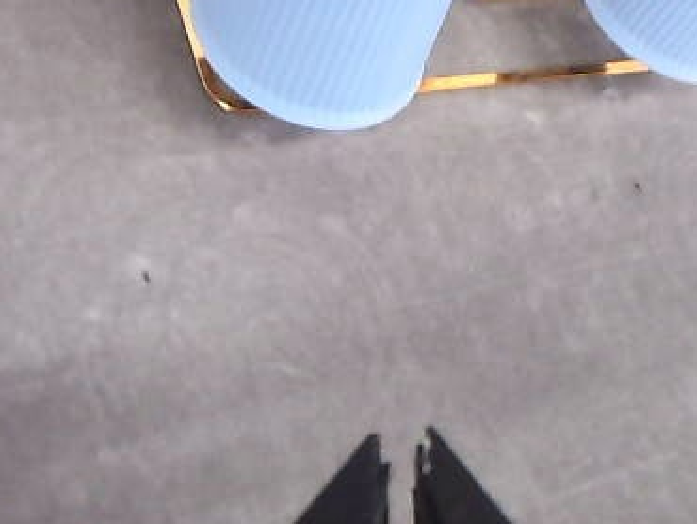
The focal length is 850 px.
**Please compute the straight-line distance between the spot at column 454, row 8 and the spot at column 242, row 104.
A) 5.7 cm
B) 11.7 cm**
B

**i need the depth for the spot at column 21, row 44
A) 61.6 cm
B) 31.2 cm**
B

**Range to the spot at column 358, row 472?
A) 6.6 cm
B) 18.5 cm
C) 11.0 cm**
C

